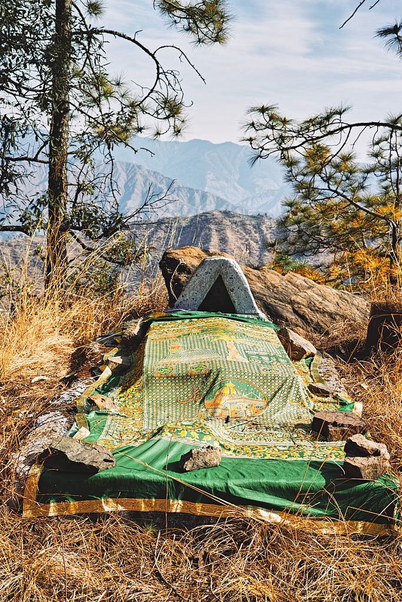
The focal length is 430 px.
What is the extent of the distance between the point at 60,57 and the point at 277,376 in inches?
118

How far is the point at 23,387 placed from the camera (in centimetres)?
253

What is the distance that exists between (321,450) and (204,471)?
1.92ft

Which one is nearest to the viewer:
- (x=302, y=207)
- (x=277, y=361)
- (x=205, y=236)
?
(x=277, y=361)

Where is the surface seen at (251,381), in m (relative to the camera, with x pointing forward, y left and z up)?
(2.45, -0.28, -0.46)

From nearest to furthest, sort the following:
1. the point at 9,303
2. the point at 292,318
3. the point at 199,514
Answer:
the point at 199,514, the point at 9,303, the point at 292,318

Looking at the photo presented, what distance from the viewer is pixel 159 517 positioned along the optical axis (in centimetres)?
170

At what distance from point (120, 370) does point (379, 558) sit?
5.83ft

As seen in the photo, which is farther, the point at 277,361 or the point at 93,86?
the point at 93,86

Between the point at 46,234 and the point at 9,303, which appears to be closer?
the point at 9,303

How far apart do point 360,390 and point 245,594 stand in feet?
5.52

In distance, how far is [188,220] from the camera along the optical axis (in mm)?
22234

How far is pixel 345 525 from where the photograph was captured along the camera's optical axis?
1.67m

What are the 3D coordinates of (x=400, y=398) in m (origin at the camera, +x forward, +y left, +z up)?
(2.35, -1.08, -0.53)

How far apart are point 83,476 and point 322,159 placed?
512cm

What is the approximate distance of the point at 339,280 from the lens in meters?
6.11

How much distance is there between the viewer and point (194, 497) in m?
1.69

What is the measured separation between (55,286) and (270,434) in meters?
2.38

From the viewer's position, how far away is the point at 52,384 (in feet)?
8.68

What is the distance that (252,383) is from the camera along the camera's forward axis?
8.02 ft

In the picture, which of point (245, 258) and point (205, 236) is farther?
point (205, 236)

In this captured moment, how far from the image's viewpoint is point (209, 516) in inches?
66.1

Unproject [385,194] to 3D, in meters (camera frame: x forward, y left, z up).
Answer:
(6.12, -2.60, 1.50)
